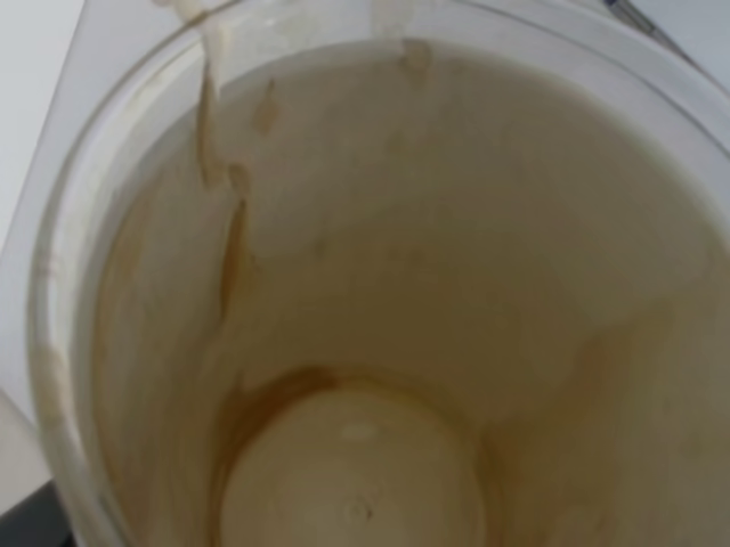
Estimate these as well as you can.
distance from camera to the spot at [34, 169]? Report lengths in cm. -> 27.0 cm.
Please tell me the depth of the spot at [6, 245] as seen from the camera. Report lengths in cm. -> 29.9 cm.
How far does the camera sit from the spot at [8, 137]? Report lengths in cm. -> 24.2 cm.
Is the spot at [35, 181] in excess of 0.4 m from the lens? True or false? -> False.
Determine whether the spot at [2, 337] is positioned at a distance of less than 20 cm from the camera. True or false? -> False.
